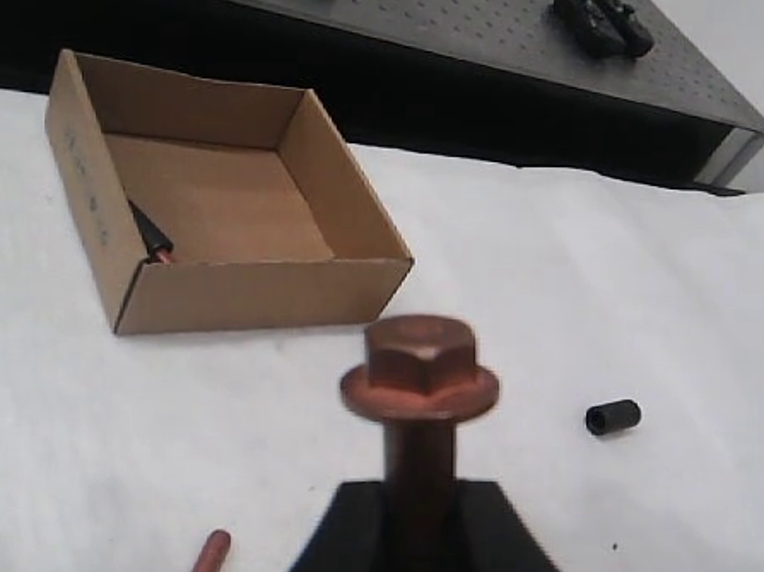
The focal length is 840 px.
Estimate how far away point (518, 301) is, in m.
0.57
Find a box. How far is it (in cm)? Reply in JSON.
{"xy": [228, 291], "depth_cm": 39.9}
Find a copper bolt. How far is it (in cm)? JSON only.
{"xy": [419, 388], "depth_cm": 9.9}
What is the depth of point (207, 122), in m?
0.50
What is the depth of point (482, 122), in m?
0.72
